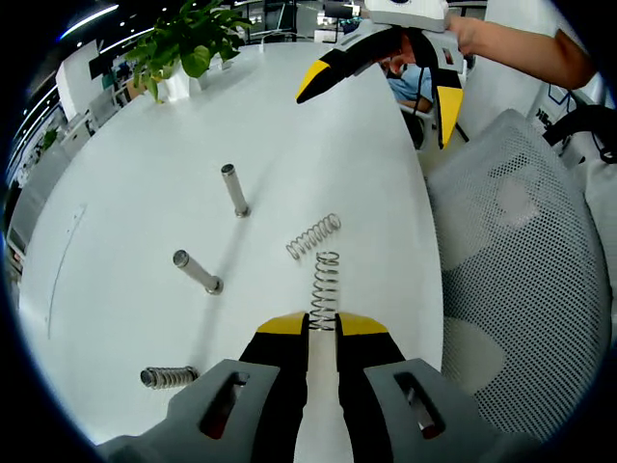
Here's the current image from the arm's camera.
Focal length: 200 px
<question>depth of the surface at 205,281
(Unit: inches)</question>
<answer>It's roughly 5.2 in from the lens.</answer>
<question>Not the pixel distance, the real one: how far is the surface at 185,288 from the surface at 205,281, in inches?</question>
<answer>About 1.5 in apart.</answer>
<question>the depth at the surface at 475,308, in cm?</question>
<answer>14.0 cm, roughly.</answer>
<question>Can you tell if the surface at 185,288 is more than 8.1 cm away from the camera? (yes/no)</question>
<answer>Yes</answer>
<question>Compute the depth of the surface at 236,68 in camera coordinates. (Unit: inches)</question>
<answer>That's 22.0 in.</answer>
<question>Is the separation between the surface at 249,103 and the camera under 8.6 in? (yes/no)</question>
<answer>No</answer>
